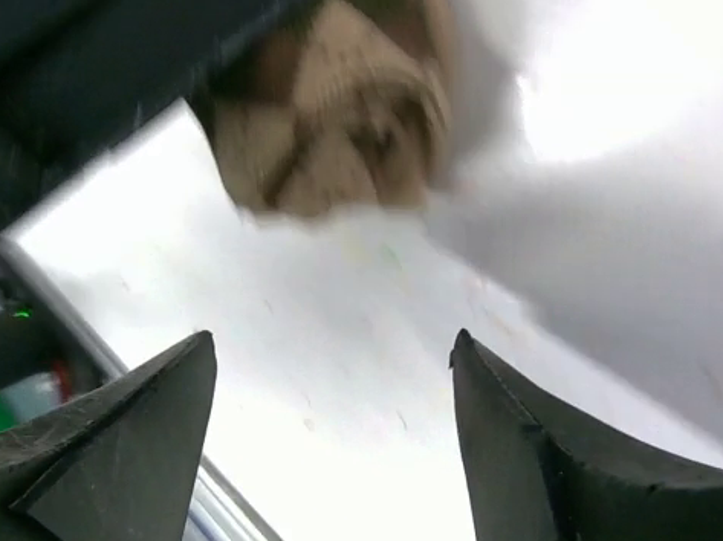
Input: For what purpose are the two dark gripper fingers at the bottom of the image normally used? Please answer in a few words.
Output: Grasping and holding objects.
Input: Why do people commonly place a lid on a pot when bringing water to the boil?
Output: A lid retains heat and steam, so the water boils sooner.
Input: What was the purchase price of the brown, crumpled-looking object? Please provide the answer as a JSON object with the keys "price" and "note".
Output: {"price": null, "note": "The price cannot be determined from the photo."}
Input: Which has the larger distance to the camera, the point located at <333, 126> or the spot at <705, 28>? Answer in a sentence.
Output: Of the pair the point located at <333, 126> and the spot at <705, 28>, the one farther out is the point located at <333, 126>.
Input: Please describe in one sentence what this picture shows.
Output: The picture is a blurry view of a pale surface with a brown, crumpled-looking object near the top, a dark object at the upper left, and two dark gripper fingers at the lower edge.
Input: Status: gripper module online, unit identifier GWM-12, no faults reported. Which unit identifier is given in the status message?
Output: The unit identifier given is GWM-12.
